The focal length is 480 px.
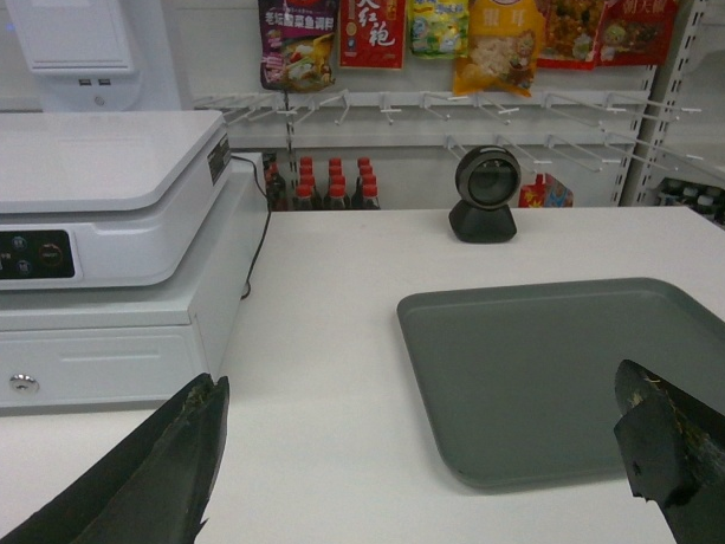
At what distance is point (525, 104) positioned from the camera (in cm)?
114.3

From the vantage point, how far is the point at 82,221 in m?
0.343

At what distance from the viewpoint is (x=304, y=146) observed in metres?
1.182

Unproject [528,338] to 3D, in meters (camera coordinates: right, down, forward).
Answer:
(0.174, 0.070, 0.497)

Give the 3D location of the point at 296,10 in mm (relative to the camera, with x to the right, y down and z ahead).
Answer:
(-139, -551, 1001)

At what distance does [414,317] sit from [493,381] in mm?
122

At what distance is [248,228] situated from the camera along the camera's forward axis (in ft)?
1.995

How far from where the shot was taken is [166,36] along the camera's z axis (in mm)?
597

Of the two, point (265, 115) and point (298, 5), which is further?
point (265, 115)

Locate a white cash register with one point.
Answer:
(101,195)

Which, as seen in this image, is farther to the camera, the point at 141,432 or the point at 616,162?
the point at 616,162

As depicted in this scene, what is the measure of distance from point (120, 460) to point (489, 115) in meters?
1.217

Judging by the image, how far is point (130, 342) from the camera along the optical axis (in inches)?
14.85

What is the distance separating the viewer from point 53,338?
1.220 feet

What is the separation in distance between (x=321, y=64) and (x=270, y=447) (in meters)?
0.884

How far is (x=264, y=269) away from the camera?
0.637 meters

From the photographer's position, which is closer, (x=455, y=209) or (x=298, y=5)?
(x=455, y=209)

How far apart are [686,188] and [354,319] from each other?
3.523ft
